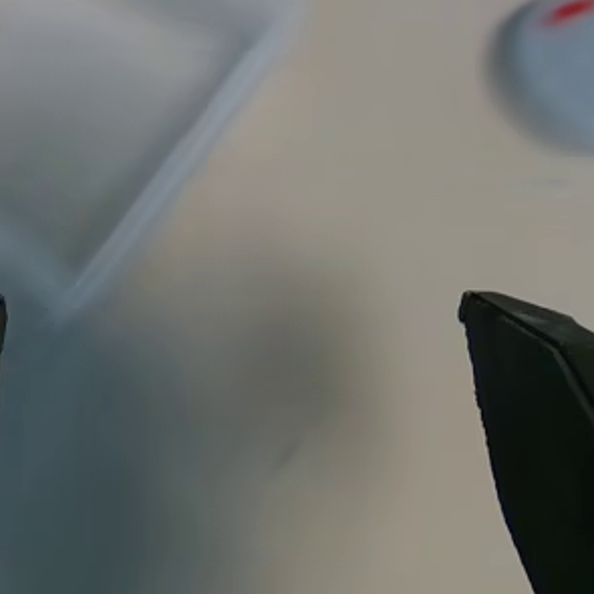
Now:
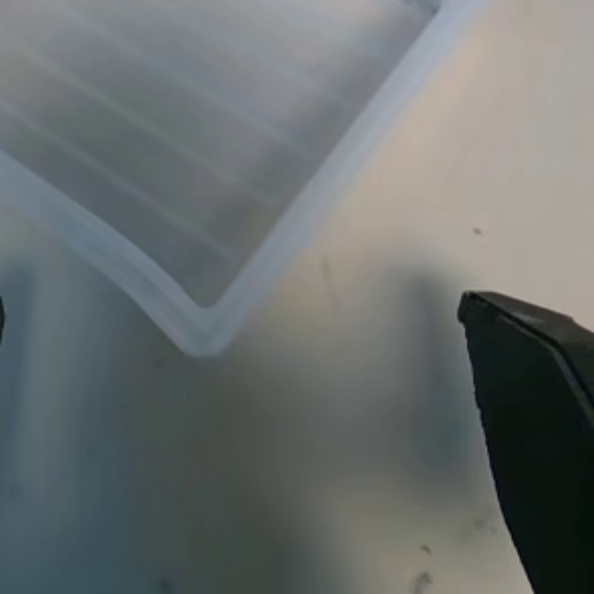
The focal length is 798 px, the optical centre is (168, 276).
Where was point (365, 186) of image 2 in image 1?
[211, 180]
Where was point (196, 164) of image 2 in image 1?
[85, 174]
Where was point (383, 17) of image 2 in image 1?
[215, 57]
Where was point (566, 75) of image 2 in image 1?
[348, 89]
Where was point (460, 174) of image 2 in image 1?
[278, 165]
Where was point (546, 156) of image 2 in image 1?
[337, 147]
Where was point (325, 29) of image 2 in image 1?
[174, 69]
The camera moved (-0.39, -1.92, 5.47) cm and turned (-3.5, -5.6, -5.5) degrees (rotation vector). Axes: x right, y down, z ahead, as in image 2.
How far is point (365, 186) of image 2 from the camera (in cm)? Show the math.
In image 1: (211, 180)
Lens distortion: small
Without the rotation = (211, 180) rotated by (3.5, 5.6, 5.5) degrees = (302, 137)
Disparity in x = 302 - 365 = -63 px
Pixels from centre = 302 - 168 = 134 px
Depth = (focal length · move right - pixels from centre · move ahead) / disparity = (798 · (-0.39) - 134 · 5.47) / (-63) = (-311.22 - 732.98) / (-63) = -1044.2 / (-63) = 16.6 cm
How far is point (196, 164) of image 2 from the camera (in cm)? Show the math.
In image 1: (85, 174)
Lens distortion: small
Without the rotation = (85, 174) rotated by (3.5, 5.6, 5.5) degrees = (175, 121)
Disparity in y = 121 - 164 = -43 px
Pixels from centre = 121 - 276 = -155 px
Depth = (focal length · move down - pixels from centre · move ahead) / disparity = (798 · (-1.92) - (-155) · 5.47) / (-43) = (-1532.16 - (-847.85)) / (-43) = -684.31 / (-43) = 15.9 cm
